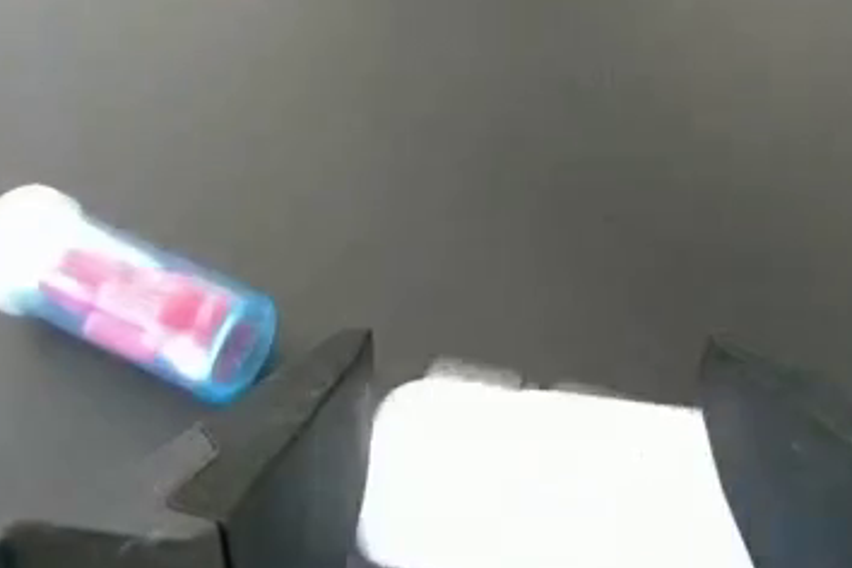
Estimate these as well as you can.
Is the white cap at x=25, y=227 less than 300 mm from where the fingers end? yes
